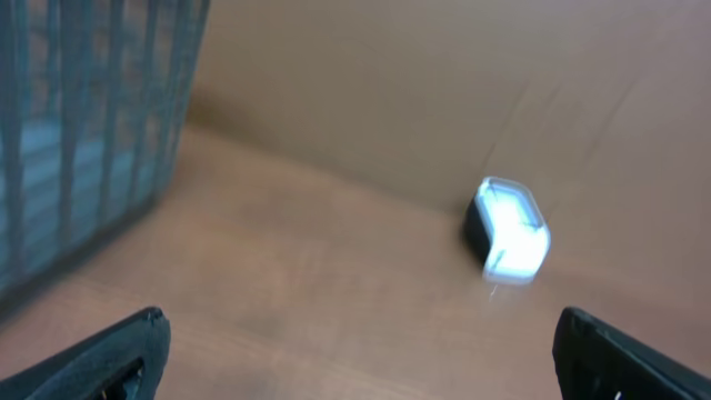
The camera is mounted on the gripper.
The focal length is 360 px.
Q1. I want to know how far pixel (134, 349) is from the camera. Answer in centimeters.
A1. 7.9

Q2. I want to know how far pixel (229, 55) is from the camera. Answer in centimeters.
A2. 59.8

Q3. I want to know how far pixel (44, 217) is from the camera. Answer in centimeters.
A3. 23.1

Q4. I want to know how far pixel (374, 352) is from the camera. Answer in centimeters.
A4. 32.5

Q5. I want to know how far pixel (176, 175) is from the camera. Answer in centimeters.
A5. 48.6

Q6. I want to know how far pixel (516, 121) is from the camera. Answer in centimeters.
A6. 57.6

